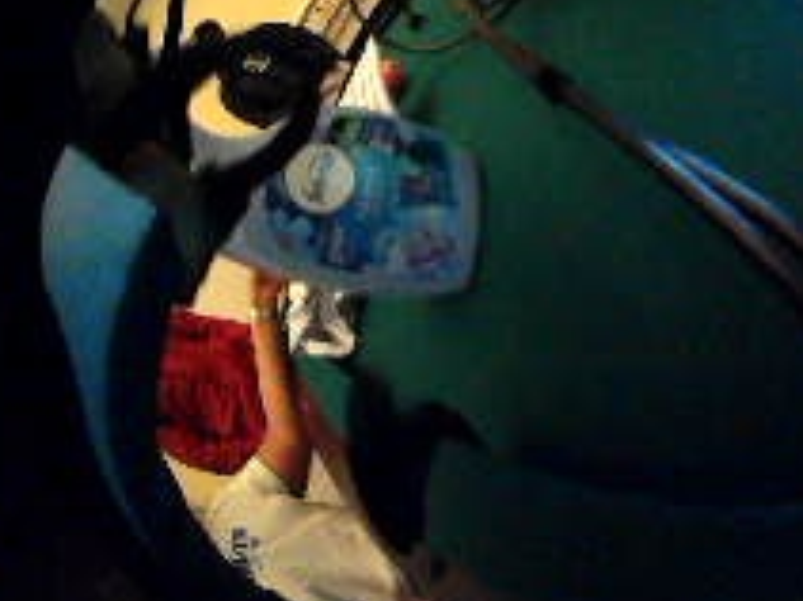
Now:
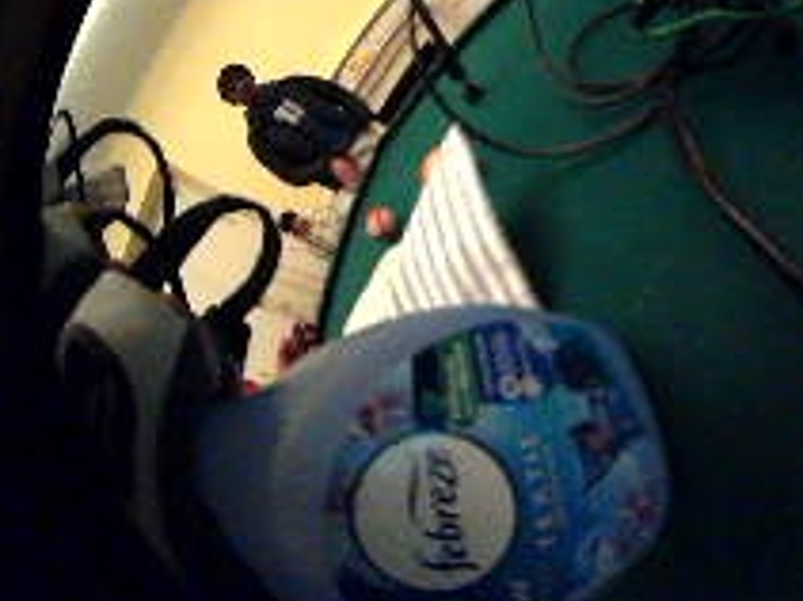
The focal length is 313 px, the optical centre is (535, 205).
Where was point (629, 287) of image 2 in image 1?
[467, 117]
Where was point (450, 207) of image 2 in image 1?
[363, 84]
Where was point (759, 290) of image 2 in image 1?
[529, 100]
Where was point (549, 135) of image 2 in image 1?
[454, 37]
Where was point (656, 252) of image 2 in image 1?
[484, 92]
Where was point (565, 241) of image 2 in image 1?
[443, 102]
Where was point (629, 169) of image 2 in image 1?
[485, 47]
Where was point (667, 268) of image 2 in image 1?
[487, 100]
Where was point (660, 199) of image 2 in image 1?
[494, 60]
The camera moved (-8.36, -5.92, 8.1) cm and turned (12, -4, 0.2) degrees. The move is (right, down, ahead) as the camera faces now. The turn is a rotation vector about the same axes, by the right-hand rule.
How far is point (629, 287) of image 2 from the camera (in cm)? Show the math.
Match in image 1: (467, 117)
Lens distortion: small
With the camera's turn undone = (467, 117) rotated by (-12, 4, -0.2) degrees = (491, 186)
Disparity in x = 491 - 629 = -138 px
Pixels from centre = 491 - 535 = -44 px
Depth = (focal length * move right - pixels from centre * move ahead) / disparity = (313 * (-8.36) - (-44) * 8.1) / (-138) = (-2616.68 - (-356.4)) / (-138) = -2260.28 / (-138) = 16.4 cm
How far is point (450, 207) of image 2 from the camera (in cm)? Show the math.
Match in image 1: (363, 84)
Lens distortion: too large to triangulate
Depth ~ 19.0 cm
